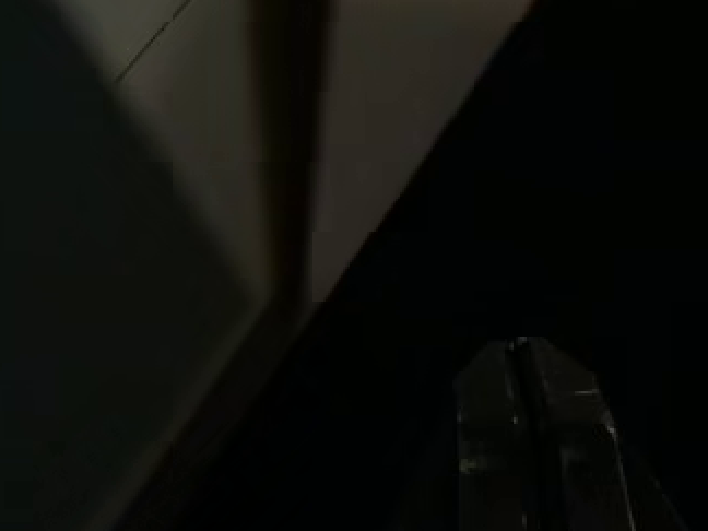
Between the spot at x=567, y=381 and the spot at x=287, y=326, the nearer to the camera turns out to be the spot at x=567, y=381.
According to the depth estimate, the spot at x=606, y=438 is 83mm from the camera.
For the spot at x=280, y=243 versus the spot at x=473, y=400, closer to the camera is the spot at x=473, y=400.
